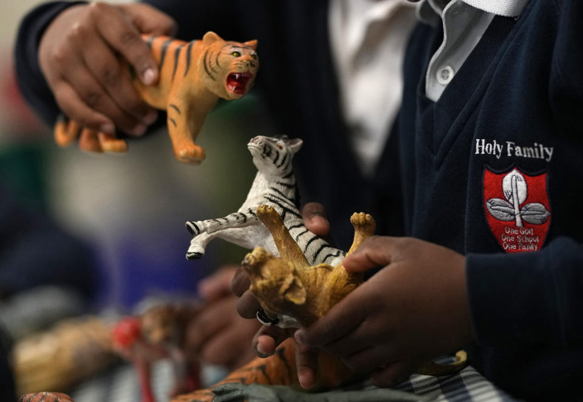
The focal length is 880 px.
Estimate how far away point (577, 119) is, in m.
0.60
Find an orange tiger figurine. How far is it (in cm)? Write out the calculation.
Location: (181, 91)
Edges: (59, 144), (256, 46)
Apparent size = √((256 − 59)² + (144 − 46)²) = 220 px
Physical size ≈ 15.5 cm
Depth = focal length × physical size ÷ apparent size = 880 × 15.5 ÷ 220 = 62.0 cm
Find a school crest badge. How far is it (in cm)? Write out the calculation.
Location: (517, 209)
Edges: (506, 171), (529, 251)
Apparent size = √((529 − 506)² + (251 − 171)²) = 83 px
Physical size ≈ 5.8 cm
Depth = focal length × physical size ÷ apparent size = 880 × 5.8 ÷ 83 = 61.5 cm
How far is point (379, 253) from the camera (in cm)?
53.6
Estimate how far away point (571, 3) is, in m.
0.58
